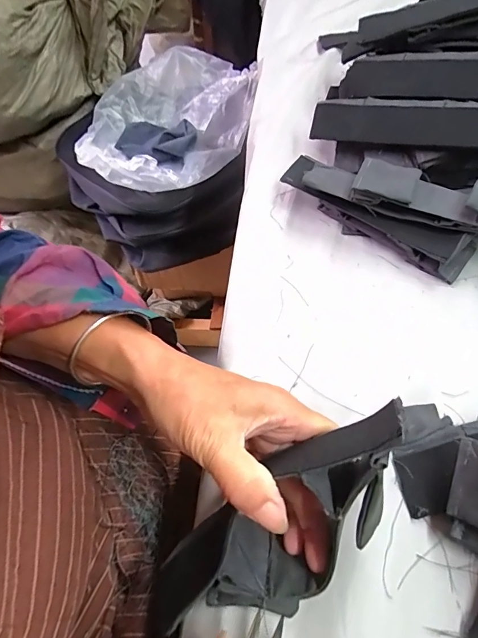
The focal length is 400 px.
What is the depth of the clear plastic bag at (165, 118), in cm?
88.3
